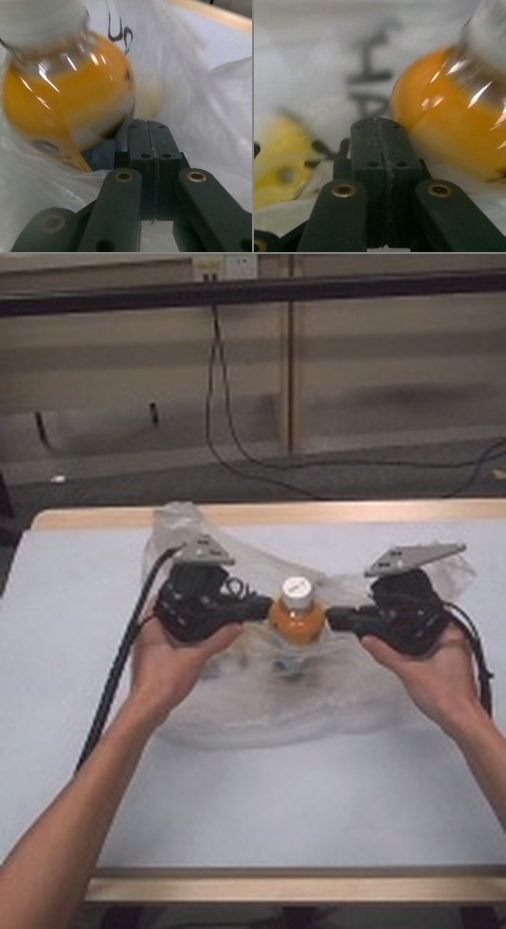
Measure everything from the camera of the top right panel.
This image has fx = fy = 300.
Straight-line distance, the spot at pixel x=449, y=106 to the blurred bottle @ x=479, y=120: 1.0 cm.
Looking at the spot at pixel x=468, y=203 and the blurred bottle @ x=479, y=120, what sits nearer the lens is the spot at pixel x=468, y=203.
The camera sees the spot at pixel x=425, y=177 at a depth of 8.5 cm.
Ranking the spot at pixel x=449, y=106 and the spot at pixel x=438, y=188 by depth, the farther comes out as the spot at pixel x=449, y=106.
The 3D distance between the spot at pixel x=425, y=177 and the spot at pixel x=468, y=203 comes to 1.8 cm.
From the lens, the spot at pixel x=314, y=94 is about 26.1 cm away.
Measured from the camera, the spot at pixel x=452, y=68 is 10.3 cm away.
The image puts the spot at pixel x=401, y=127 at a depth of 11.1 cm.
